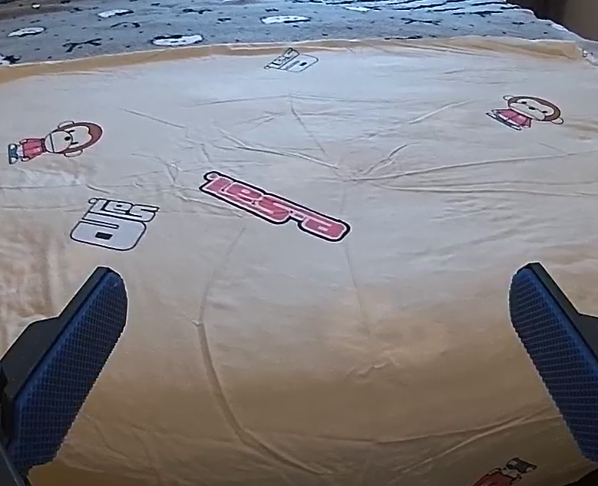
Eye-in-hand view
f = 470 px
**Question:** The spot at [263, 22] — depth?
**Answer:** 85.3 cm

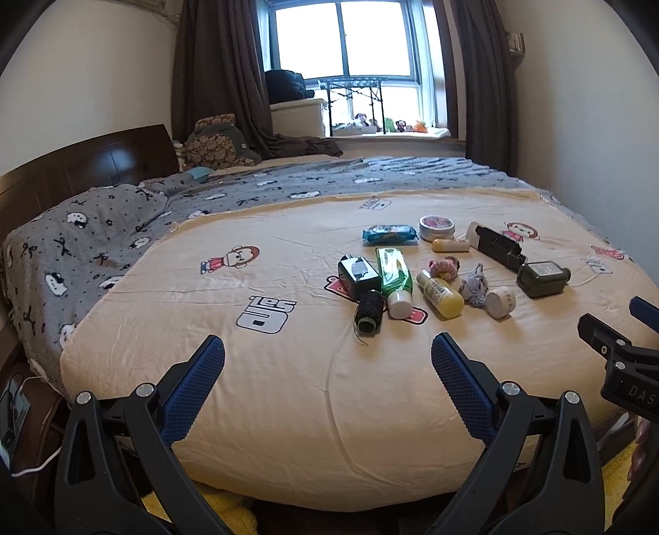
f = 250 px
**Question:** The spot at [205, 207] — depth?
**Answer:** 80.0 cm

